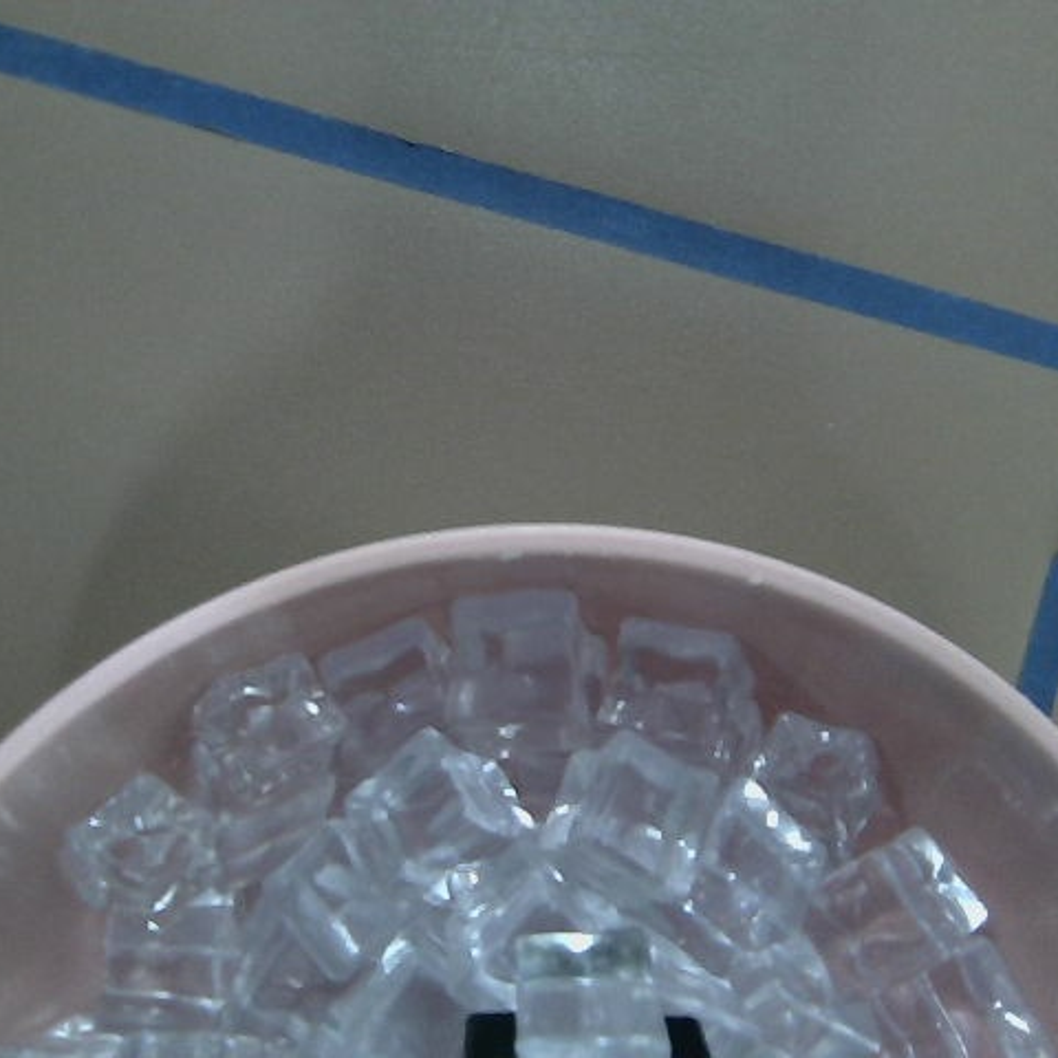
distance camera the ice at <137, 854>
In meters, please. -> The depth is 0.176 m.
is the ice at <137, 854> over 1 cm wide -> yes
